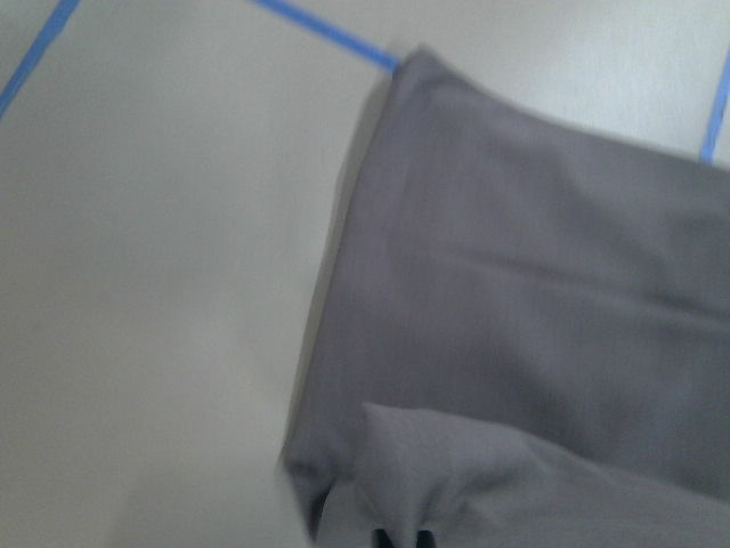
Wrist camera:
Judge whether the spot at (x=545, y=307) lies more than 10 centimeters away from the camera. Write 1 for yes and 0 for no. 1
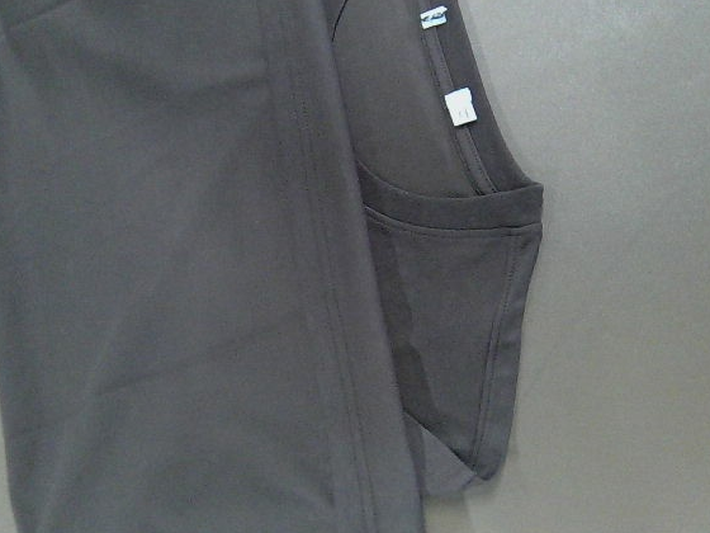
Judge whether the spot at (x=123, y=173) lies more than 30 centimeters away from the camera. Write 1 for yes and 0 for no. 1
